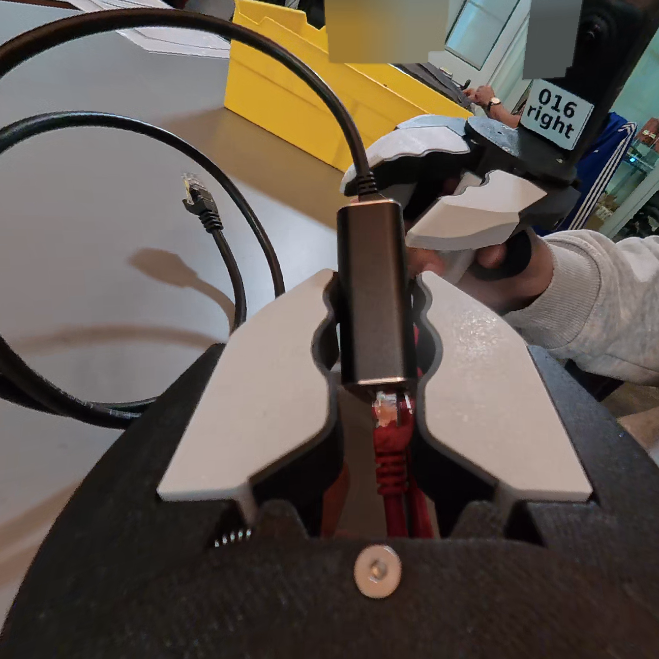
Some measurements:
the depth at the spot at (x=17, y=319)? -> Roughly 0.187 meters.
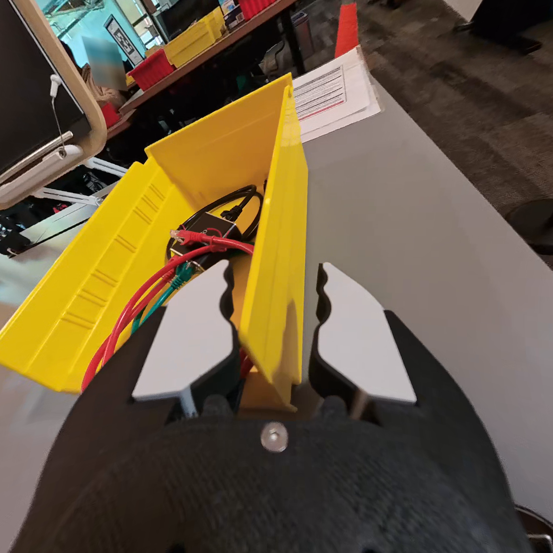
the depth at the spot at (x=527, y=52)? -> Roughly 1.362 meters.
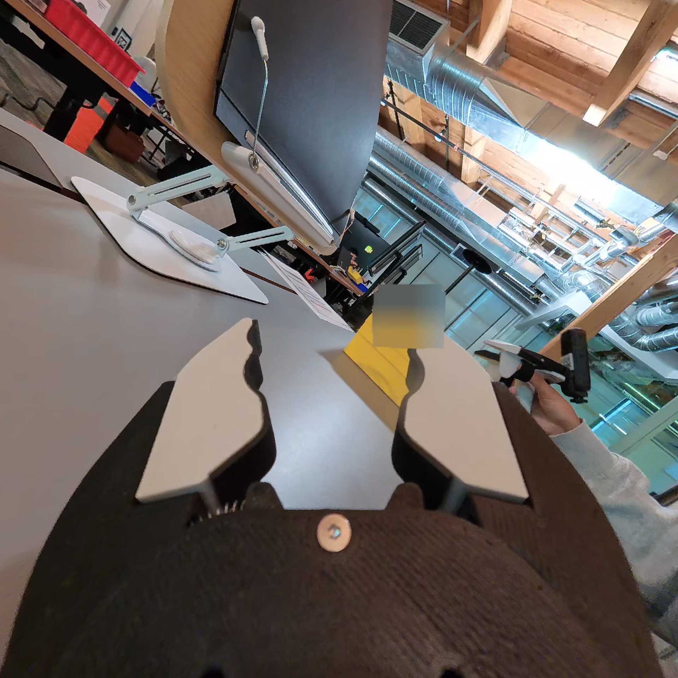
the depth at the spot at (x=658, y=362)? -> Roughly 3.386 meters.
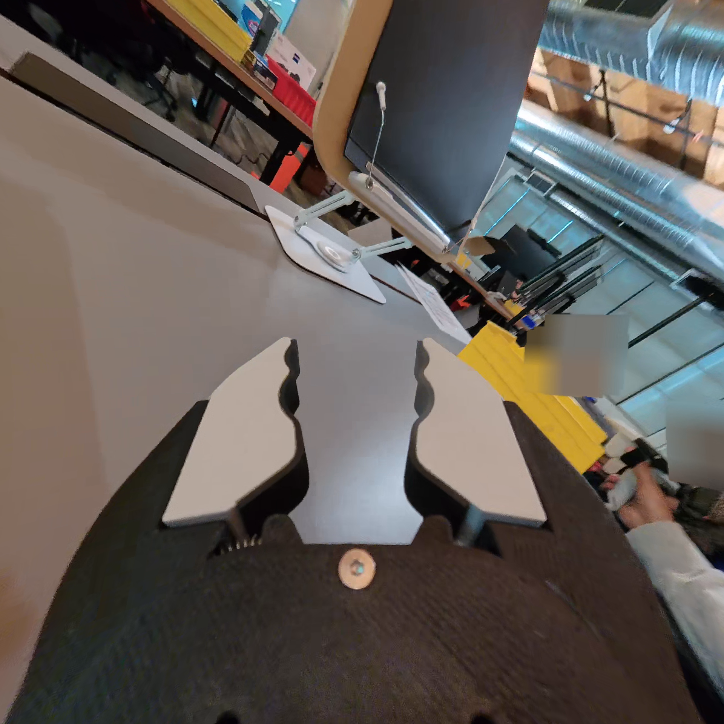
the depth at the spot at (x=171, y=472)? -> Roughly 0.070 meters.
